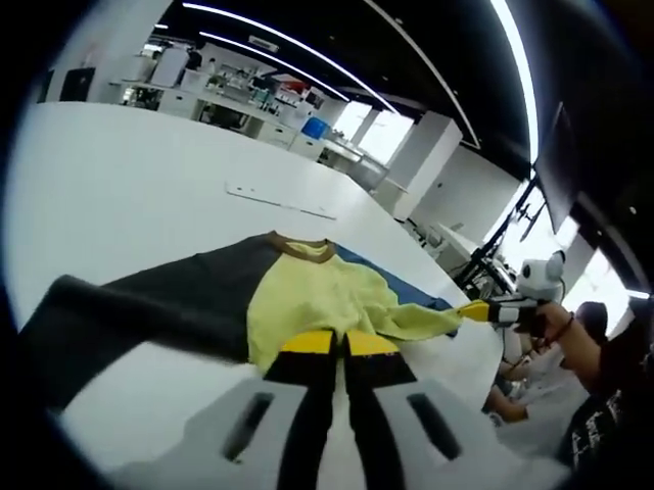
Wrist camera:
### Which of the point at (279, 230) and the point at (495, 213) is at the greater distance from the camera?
The point at (495, 213).

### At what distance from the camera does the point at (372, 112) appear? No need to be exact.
596cm from the camera.

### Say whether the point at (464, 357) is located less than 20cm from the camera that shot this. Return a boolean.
false

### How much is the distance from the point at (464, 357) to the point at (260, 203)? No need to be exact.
That's roughly 55cm.

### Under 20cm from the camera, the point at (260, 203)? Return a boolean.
false

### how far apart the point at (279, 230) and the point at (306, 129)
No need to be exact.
~249cm

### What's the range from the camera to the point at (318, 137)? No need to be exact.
Estimated at 254cm.

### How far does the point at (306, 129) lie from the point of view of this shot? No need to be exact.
Maybe 245cm.

